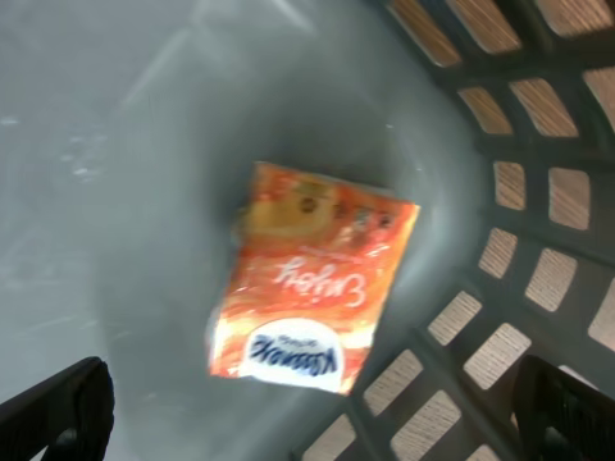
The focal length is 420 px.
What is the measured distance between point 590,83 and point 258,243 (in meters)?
0.093

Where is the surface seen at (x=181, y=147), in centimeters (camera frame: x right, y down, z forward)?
(-4.2, -2.8, 14.0)

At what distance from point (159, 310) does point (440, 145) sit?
0.121 metres

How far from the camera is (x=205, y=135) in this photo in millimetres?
140

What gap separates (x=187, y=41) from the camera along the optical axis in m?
0.130

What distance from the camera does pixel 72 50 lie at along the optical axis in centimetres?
12.5

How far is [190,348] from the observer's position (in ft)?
0.533

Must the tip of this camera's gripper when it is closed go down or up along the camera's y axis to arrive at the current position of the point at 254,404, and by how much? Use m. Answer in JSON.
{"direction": "down", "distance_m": 0.039}

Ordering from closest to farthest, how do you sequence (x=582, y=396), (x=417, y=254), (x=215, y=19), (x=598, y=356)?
1. (x=582, y=396)
2. (x=598, y=356)
3. (x=215, y=19)
4. (x=417, y=254)

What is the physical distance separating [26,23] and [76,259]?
7.4 centimetres

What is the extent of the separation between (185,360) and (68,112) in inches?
3.85

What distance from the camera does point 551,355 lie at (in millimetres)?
118

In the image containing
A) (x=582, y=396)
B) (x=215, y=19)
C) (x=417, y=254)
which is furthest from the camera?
(x=417, y=254)

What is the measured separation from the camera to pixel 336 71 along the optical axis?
13.9 centimetres

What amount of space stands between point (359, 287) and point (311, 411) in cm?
6.9

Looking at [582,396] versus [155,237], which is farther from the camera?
[155,237]

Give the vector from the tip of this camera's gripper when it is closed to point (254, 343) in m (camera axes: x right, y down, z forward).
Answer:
(-0.018, 0.003, 0.041)

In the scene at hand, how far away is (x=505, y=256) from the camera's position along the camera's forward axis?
14.2cm

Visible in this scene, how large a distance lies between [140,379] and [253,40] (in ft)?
0.432

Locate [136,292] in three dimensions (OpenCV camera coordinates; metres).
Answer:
(-0.062, 0.023, 0.152)

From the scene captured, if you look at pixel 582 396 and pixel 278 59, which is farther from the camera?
pixel 278 59

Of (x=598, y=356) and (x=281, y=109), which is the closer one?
(x=598, y=356)

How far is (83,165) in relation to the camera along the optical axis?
0.446 ft

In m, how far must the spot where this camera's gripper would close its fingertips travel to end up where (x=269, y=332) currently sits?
0.043

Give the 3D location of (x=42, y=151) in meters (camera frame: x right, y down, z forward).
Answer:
(-0.084, -0.025, 0.132)

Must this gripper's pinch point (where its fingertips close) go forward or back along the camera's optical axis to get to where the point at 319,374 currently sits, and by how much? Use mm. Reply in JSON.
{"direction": "forward", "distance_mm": 47}

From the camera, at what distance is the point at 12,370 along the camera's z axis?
5.97 inches
